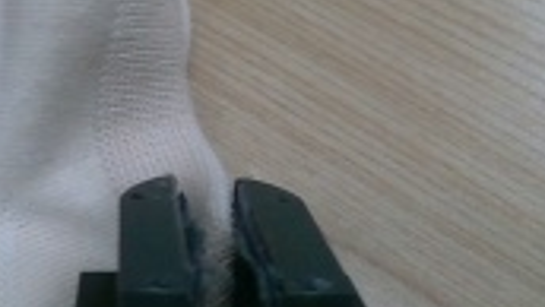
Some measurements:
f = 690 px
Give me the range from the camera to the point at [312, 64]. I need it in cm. 13.6 centimetres
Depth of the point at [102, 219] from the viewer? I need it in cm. 9.5 centimetres
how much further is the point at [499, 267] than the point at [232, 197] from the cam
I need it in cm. 2.5 centimetres
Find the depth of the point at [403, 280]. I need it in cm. 11.7 centimetres
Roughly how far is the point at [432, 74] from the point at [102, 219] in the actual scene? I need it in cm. 7.3 centimetres
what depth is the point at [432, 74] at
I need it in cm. 13.9 centimetres
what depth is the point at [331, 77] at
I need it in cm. 13.5 centimetres
